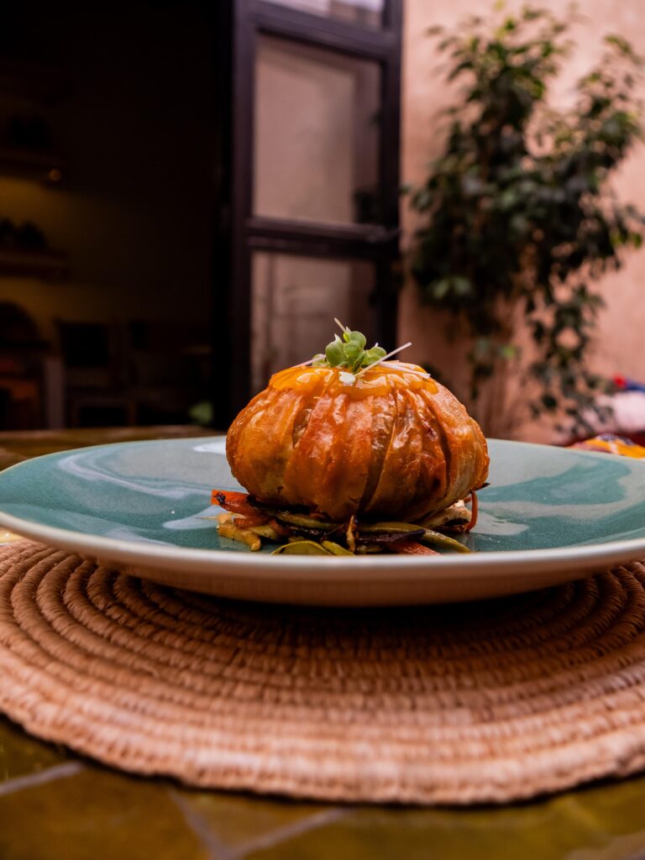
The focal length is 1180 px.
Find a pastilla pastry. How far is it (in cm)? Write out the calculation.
Pixel: (357, 439)
Endpoints: (230, 432), (486, 450)
Span in pixels = √((486 - 230)² + (450 - 432)²) = 257 px
Real span ≈ 10.3 cm
Distance = focal length · real span / span in pixels = 1180 · 10.3 / 257 = 47.3 cm
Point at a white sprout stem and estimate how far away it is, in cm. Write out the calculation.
Pixel: (384, 358)
Endpoints: (356, 374), (411, 342)
Span in pixels = √((411 - 356)² + (374 - 342)²) = 64 px
Real span ≈ 2.7 cm
Distance = focal length · real span / span in pixels = 1180 · 2.7 / 64 = 49.8 cm
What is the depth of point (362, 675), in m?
0.38
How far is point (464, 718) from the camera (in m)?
0.35
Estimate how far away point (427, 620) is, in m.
0.41
